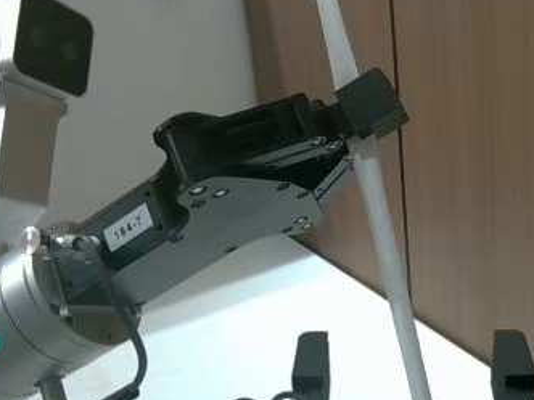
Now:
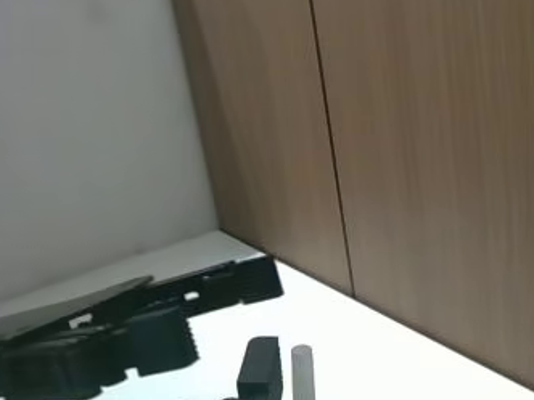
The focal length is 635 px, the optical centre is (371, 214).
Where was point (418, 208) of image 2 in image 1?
[491, 228]
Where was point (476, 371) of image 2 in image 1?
out of view
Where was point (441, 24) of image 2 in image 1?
out of view
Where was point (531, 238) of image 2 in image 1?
out of view
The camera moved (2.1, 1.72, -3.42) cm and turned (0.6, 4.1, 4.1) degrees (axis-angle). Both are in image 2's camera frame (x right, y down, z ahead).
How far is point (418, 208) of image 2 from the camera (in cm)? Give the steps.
In image 1: (491, 228)
Lens distortion: small
With the camera's turn undone = (491, 228) rotated by (-0.6, -4.1, -4.1) degrees = (445, 228)
Shift in x = 445 - 418 = 27 px
Pixels from centre = 445 - 371 = 74 px
Depth = (focal length · move right - pixels from centre · move ahead) / shift = (635 · 2.1 - 74 · (-3.42)) / 27 = (1333.5 - (-253.08)) / 27 = 1586.58 / 27 = 58.8 cm
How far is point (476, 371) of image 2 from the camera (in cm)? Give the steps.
In image 1: out of view, so can't triangulate
Depth by eye ≈ 57.2 cm
